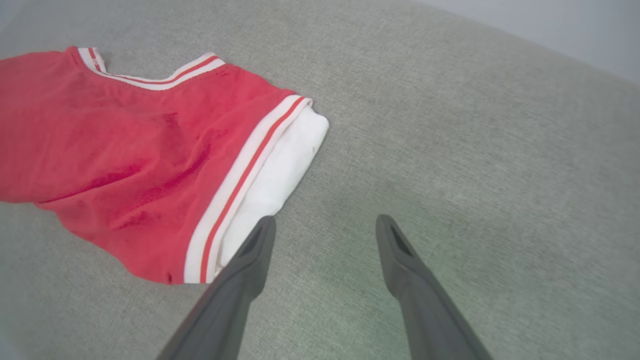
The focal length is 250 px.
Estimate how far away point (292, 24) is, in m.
0.24
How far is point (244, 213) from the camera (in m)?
0.17
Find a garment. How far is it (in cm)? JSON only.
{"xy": [161, 160], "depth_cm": 16.3}
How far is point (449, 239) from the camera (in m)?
0.16
